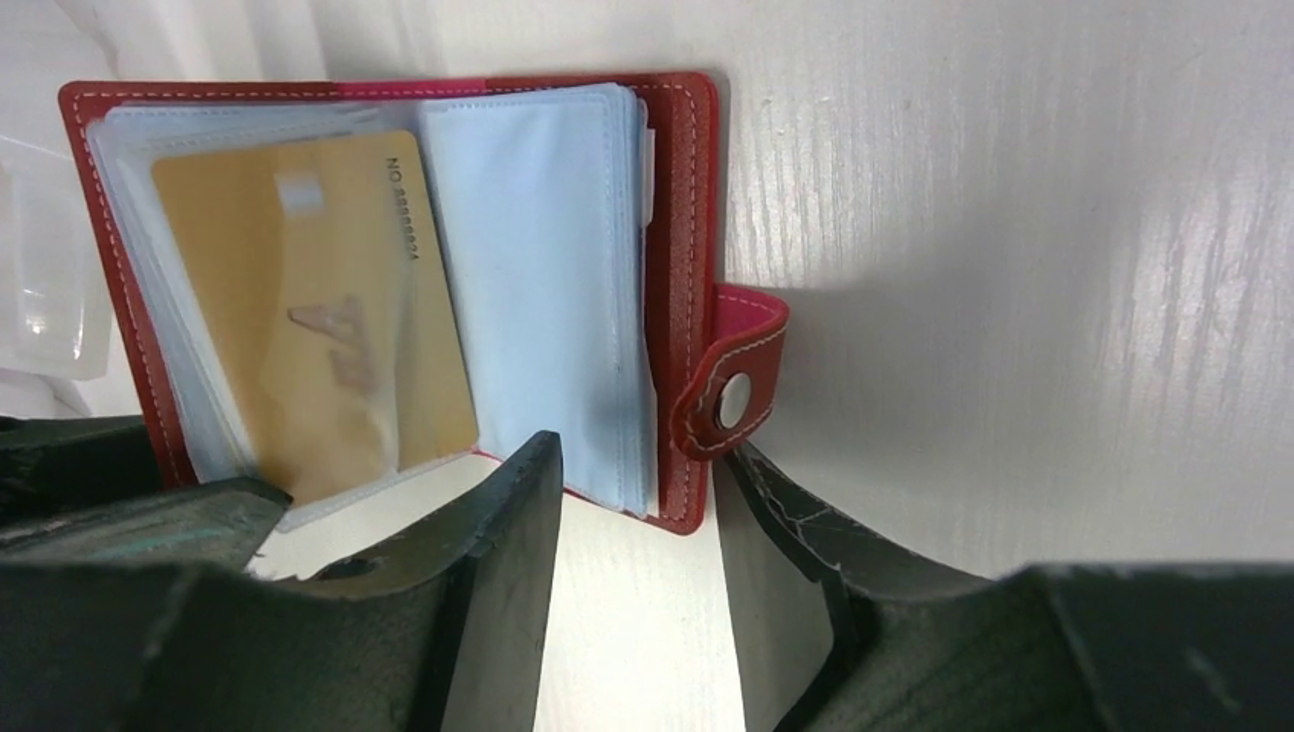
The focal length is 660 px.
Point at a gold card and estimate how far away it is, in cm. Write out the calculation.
Location: (298, 217)
Edge pixels: (281, 146), (356, 485)
Apparent size = sqrt((356 - 281)^2 + (485 - 146)^2) = 347 px
Physical size: about 8.2 cm
Depth = focal length * physical size / apparent size = 660 * 8.2 / 347 = 15.6 cm
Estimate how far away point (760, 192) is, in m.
0.128
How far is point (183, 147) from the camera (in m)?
0.131
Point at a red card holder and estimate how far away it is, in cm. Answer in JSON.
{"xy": [693, 308], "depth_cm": 13.9}
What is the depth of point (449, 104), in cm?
15.0
